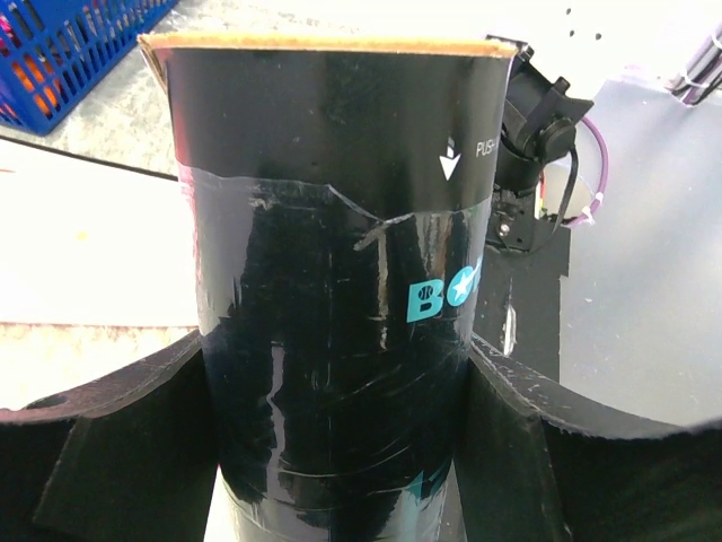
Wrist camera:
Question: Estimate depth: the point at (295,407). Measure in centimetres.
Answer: 8.5 cm

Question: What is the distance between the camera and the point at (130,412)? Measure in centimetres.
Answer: 7.4 cm

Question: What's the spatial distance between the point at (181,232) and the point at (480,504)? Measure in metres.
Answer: 0.415 m

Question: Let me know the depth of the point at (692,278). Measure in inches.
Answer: 18.9 in

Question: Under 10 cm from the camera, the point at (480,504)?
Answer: Yes

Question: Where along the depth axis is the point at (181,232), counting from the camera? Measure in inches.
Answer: 16.7 in

